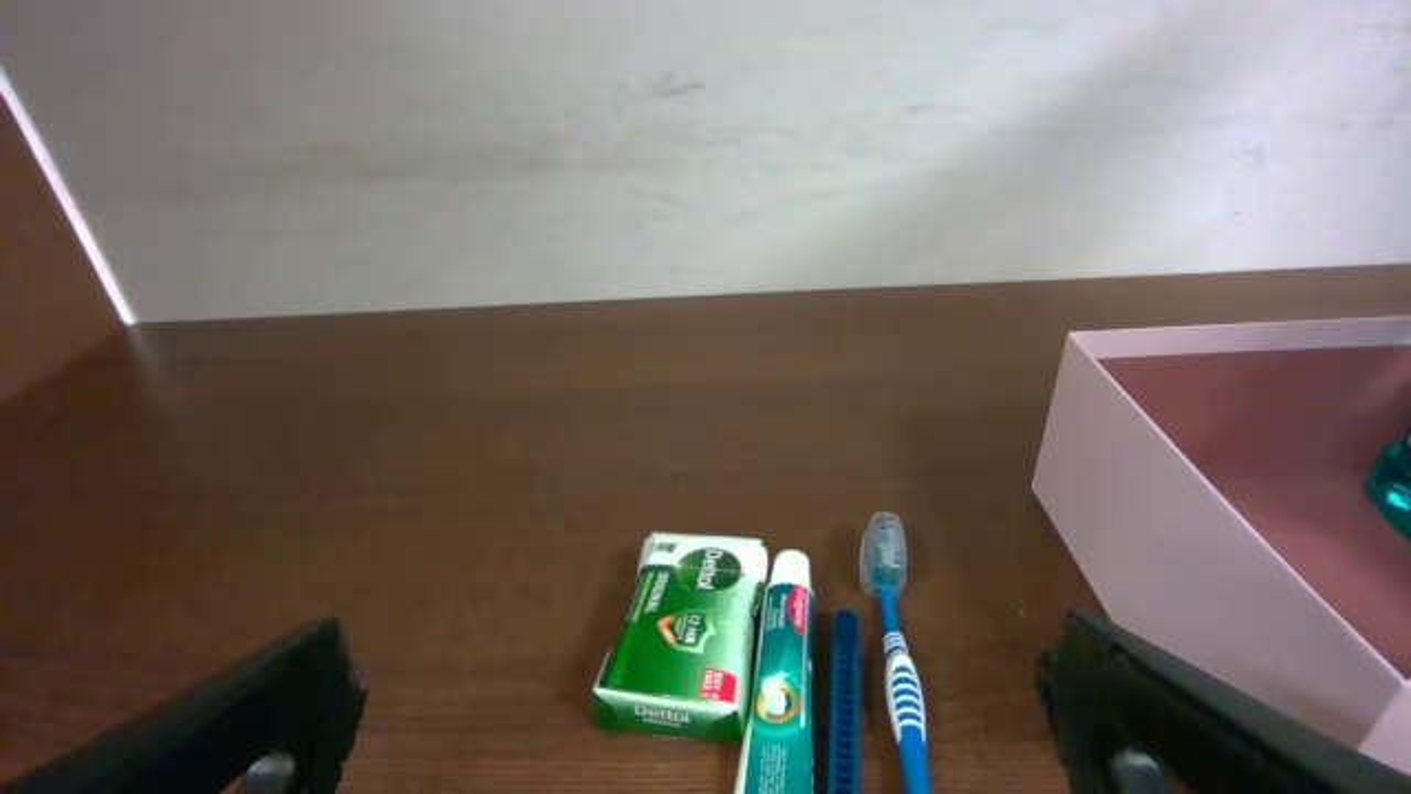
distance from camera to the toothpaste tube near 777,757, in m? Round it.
0.25 m.

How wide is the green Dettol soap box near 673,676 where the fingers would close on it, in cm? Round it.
It measures about 5 cm.

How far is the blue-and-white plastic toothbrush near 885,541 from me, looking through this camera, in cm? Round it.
I'd estimate 33 cm.

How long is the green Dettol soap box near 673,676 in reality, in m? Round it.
I make the green Dettol soap box near 673,676 about 0.08 m.

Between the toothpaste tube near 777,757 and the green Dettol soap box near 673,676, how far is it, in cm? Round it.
About 5 cm.

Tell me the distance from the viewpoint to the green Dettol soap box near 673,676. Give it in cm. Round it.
Around 26 cm.

